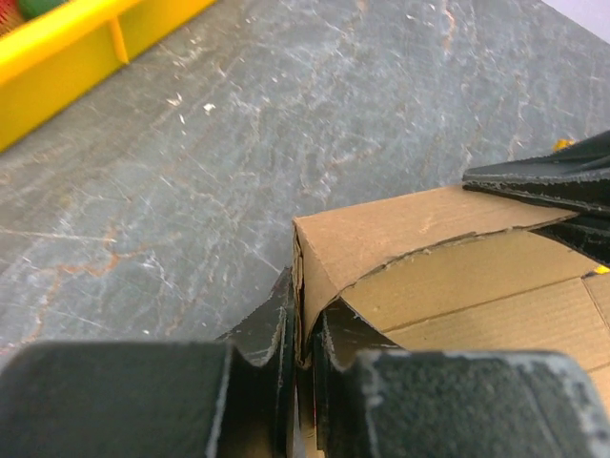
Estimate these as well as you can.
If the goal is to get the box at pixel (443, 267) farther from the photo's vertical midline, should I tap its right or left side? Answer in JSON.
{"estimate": "left"}

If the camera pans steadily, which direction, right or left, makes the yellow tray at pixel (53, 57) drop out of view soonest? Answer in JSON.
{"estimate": "right"}

